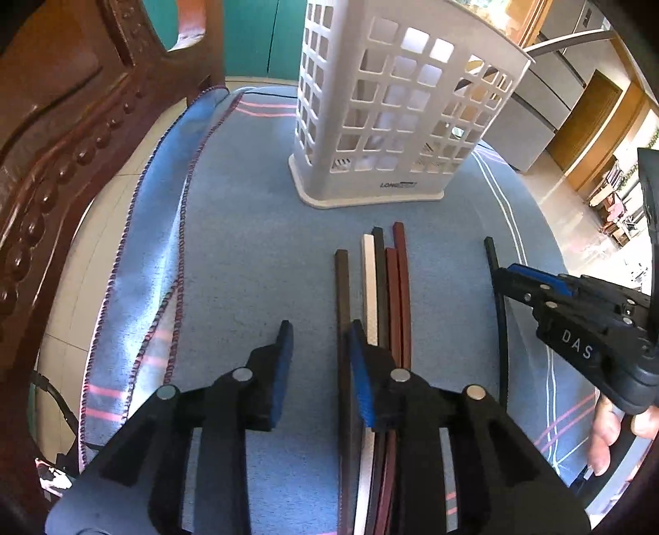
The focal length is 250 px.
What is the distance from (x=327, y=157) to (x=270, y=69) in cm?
141.3

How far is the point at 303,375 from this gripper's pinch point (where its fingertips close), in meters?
0.03

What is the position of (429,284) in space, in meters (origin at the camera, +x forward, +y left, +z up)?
(0.162, -0.076, -0.014)

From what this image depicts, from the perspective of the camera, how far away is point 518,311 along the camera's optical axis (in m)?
0.16

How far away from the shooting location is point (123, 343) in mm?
103

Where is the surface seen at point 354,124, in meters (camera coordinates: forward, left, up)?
(0.125, -0.019, 0.078)

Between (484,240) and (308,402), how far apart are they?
0.20 m

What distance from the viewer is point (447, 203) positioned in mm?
209

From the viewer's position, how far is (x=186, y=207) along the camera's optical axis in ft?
0.47

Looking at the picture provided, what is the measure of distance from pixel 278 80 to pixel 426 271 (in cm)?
147.1

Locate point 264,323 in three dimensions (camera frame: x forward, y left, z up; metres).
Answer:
(0.128, 0.028, -0.031)

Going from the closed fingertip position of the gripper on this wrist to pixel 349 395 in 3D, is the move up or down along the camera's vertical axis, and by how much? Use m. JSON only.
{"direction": "down", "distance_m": 0.032}

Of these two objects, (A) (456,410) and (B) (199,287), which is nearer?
(A) (456,410)

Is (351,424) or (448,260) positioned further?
(448,260)

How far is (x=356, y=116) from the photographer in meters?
0.12

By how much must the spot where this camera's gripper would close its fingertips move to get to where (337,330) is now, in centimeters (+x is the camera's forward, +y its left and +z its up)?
(0.6, -1.0, -0.2)

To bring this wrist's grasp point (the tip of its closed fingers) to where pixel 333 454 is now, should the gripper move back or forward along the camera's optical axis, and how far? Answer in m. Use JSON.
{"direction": "back", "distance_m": 0.029}

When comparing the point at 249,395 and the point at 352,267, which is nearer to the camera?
the point at 249,395

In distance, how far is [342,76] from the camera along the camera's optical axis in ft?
0.32

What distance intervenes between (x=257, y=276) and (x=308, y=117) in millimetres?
101

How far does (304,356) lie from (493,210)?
23.4 centimetres

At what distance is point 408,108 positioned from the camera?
0.391 feet

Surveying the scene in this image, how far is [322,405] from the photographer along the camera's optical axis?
0.375 feet

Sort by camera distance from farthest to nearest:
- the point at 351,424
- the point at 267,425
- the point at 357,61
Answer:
the point at 351,424
the point at 357,61
the point at 267,425

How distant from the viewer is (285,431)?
0.10 meters

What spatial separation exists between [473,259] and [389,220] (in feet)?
0.26

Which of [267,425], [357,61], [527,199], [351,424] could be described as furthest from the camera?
[527,199]
